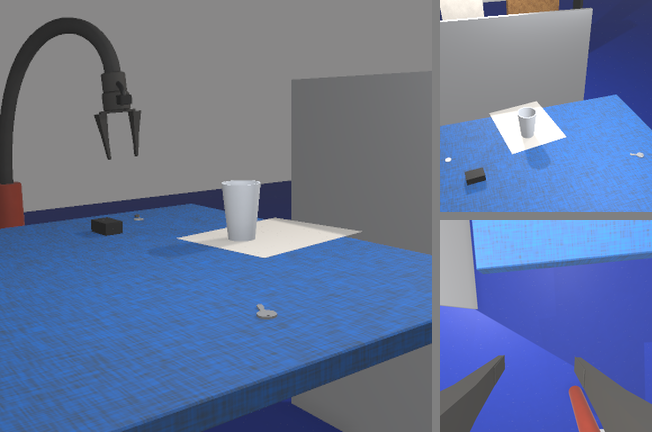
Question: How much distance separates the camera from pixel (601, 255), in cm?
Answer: 24.1

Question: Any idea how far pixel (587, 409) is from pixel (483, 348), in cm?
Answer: 73.2

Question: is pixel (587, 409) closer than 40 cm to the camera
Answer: nope

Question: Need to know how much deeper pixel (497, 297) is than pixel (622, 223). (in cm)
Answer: 66.9

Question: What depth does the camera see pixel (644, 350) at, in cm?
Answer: 91.6

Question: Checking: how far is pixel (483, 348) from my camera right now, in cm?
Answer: 93.2

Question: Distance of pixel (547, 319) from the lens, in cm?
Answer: 91.2

